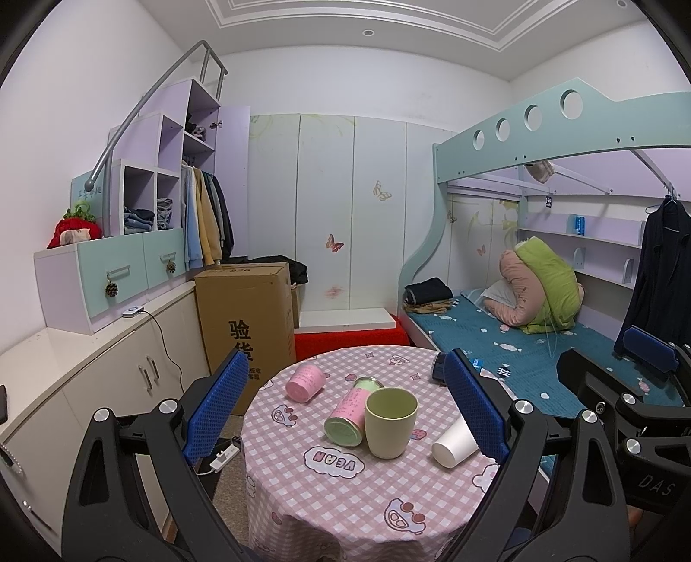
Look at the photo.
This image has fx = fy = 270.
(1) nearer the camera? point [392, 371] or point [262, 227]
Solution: point [392, 371]
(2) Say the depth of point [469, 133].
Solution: 1.30 metres
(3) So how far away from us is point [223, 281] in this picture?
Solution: 1.15 metres
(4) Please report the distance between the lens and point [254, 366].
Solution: 1.26 metres
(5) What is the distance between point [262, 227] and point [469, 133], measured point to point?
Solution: 1.53 metres
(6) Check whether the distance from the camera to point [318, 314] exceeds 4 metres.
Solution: no
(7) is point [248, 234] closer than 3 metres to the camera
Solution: yes
